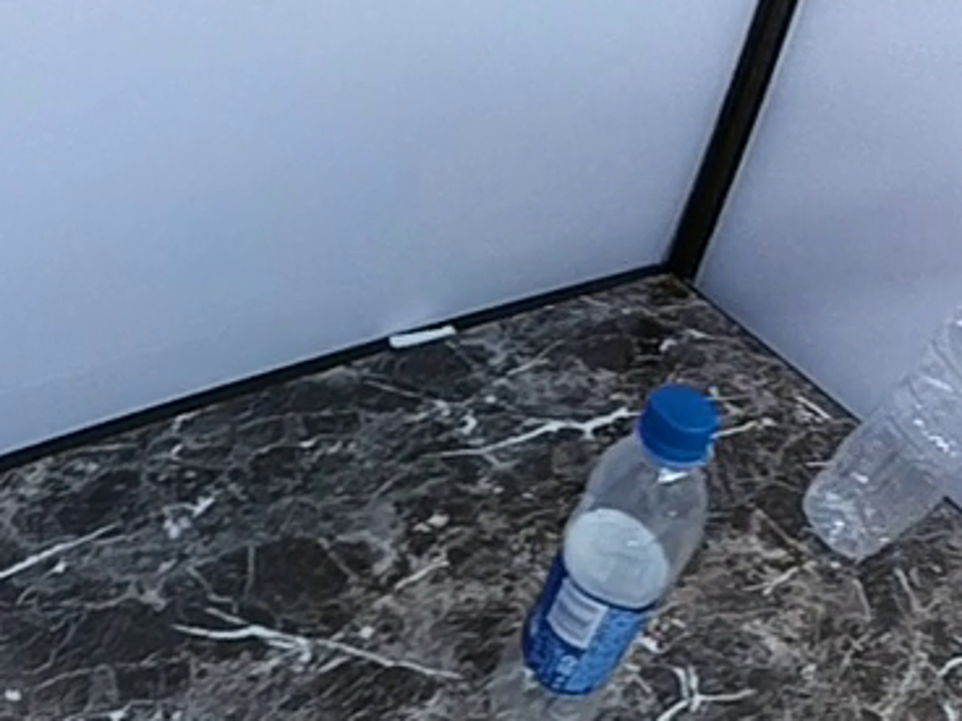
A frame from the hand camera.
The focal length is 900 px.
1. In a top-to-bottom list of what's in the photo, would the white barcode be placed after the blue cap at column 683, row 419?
yes
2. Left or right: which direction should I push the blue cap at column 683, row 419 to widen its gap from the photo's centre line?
right
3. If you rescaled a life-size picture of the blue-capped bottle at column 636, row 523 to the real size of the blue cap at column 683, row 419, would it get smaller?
yes
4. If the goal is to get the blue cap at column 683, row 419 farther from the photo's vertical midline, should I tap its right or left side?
left
